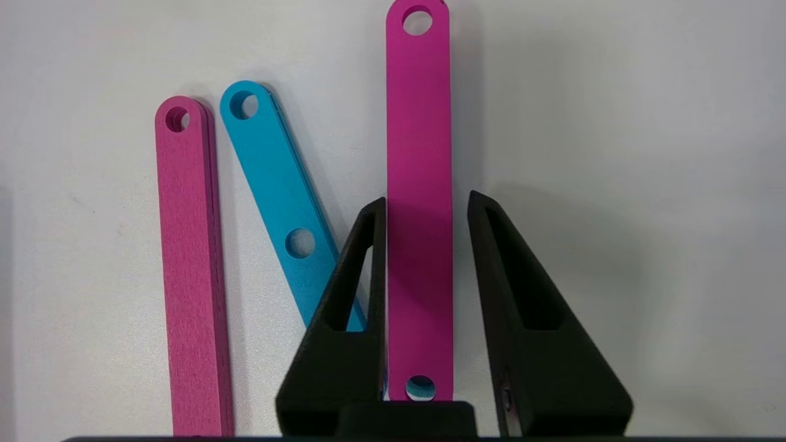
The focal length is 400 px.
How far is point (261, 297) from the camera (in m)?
0.139
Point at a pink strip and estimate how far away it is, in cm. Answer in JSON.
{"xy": [190, 271], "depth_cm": 13.5}
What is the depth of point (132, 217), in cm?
14.6
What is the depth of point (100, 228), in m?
0.147
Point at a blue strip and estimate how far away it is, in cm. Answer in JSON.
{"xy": [276, 202], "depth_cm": 13.2}
